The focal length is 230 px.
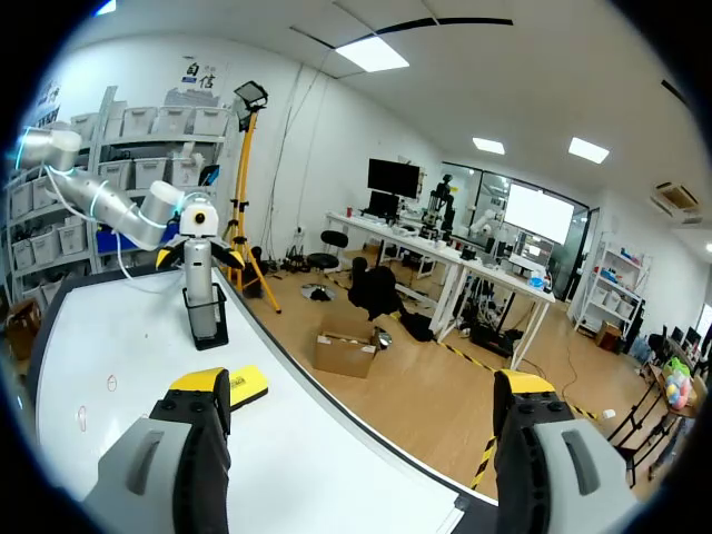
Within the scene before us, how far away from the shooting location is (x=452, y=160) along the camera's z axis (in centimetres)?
521.1

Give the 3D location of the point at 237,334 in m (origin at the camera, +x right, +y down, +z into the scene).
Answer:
(-0.256, 0.128, 0.424)

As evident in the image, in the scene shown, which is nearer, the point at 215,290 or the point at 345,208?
the point at 215,290

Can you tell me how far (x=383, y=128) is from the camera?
3432 millimetres

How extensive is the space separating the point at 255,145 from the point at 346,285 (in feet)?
6.296

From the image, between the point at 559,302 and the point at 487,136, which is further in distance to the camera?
the point at 559,302

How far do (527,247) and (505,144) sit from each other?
2975 mm

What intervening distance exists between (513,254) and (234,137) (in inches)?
113.23

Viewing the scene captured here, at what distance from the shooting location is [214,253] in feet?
1.311

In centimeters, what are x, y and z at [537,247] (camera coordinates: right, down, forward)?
(149.3, -20.9, 157.7)

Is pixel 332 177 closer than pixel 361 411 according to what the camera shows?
No

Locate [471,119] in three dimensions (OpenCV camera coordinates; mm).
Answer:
(1756, -2455, 2890)

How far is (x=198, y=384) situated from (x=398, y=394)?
145.4 centimetres

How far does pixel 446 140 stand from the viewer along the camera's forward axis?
4.298m

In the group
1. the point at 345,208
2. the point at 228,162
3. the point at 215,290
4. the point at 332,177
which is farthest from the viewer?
the point at 345,208

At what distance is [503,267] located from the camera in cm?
178.7

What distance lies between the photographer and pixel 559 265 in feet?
13.154

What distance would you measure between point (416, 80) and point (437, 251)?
233.2 cm

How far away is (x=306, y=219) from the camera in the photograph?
3029 mm

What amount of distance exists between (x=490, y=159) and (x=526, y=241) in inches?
159.27

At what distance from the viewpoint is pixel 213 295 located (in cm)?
36.8

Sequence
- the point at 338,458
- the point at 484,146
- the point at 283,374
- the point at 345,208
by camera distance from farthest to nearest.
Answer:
the point at 484,146
the point at 345,208
the point at 283,374
the point at 338,458

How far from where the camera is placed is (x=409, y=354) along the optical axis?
170.5cm
